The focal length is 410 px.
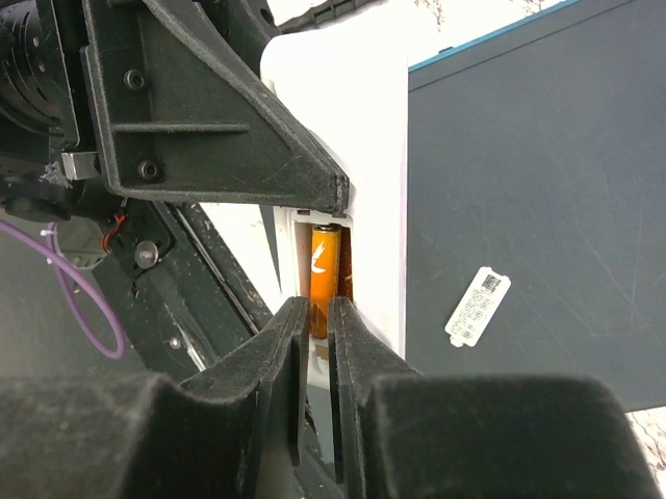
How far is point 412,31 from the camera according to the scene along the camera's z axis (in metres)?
0.374

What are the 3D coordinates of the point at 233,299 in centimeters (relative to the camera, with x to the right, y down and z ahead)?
(-10.4, 4.9, 41.7)

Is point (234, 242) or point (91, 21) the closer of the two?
point (91, 21)

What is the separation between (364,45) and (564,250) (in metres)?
0.238

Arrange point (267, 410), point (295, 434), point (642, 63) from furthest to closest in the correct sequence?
point (642, 63) → point (295, 434) → point (267, 410)

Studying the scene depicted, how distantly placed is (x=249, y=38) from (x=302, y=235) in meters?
0.077

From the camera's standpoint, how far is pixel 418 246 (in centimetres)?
31.9

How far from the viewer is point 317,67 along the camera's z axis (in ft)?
0.392

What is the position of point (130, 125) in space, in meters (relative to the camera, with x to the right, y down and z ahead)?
(-0.068, -0.042, 0.135)

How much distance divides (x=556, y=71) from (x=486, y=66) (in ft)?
0.162

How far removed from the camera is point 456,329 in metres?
0.303

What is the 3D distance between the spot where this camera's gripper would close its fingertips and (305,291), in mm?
7

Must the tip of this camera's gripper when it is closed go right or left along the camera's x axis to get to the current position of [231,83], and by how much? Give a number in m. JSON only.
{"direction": "left", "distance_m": 0.025}

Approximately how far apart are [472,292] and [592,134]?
140mm

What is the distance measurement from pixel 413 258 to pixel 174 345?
10.70 inches

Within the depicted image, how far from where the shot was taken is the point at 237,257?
16.15 inches

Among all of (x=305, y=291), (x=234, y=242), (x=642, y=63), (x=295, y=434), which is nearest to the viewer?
(x=295, y=434)

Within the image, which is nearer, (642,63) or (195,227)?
(642,63)

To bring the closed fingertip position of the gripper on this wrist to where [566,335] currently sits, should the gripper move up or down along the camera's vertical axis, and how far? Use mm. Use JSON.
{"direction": "down", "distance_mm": 39}

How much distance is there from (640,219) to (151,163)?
0.990ft

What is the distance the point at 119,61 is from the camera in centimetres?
13.1

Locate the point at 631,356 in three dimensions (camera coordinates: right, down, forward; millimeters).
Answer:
(198, 70, 270)

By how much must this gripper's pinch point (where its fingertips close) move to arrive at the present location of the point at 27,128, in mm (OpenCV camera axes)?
(-152, -83, 57)

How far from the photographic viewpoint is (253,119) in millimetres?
124

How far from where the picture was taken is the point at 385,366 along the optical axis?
8.2cm

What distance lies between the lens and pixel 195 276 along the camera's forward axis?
0.430m

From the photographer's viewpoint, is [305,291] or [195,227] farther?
[195,227]
